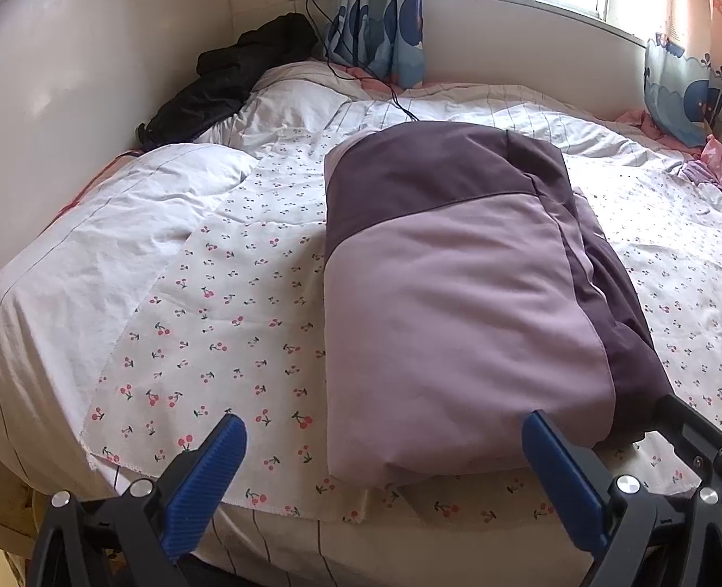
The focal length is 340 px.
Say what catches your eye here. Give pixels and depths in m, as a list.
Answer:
- black garment (230, 78): 0.676 m
- purple jacket (464, 306): 0.190 m
- cherry-print sheet (230, 306): 0.351 m

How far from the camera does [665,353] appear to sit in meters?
0.275

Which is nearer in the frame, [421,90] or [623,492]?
[623,492]

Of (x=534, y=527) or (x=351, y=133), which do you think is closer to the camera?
(x=534, y=527)

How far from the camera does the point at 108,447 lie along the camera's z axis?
0.205 meters

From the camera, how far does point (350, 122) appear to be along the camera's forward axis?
770 millimetres

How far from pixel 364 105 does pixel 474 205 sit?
72.8 centimetres

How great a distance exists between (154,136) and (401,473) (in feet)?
2.793

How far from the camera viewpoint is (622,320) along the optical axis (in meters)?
0.214

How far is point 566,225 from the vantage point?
237mm

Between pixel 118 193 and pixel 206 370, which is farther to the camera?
pixel 118 193

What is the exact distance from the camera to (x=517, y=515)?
16.2 cm

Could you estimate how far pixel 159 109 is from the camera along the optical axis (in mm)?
661

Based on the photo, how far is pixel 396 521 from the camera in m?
0.172

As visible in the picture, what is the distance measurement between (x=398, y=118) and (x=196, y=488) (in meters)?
0.861

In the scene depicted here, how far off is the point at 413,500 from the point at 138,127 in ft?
3.169

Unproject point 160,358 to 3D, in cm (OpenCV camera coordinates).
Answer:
(-20.0, 5.9, 28.5)

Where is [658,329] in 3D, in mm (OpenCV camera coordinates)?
(378, 36, 301)
